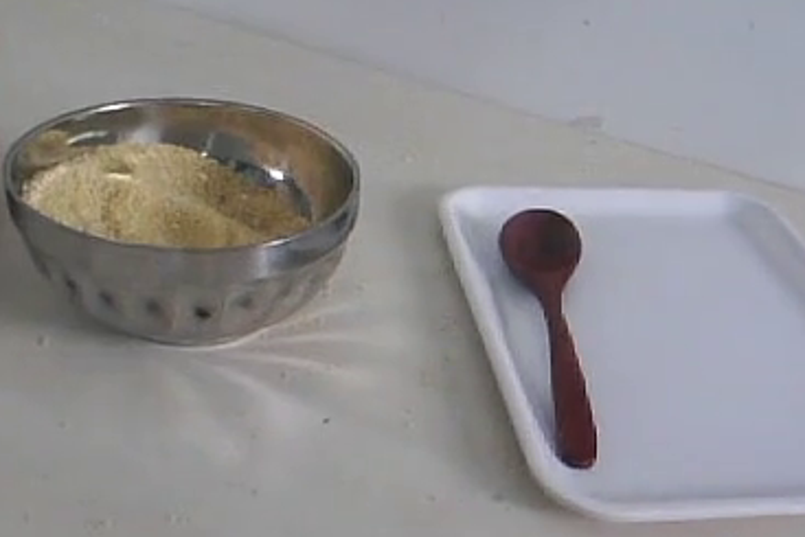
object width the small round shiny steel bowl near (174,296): 0.125 metres
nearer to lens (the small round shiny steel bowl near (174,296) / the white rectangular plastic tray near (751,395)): The small round shiny steel bowl
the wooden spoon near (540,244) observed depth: 0.535 metres
